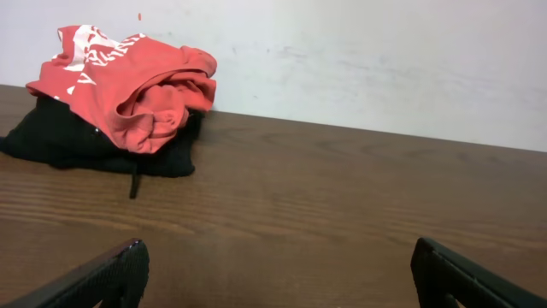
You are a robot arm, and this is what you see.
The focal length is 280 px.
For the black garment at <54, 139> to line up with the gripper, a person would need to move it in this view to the right.
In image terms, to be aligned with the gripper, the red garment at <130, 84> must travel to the right.
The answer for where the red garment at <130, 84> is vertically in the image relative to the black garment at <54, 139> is up.
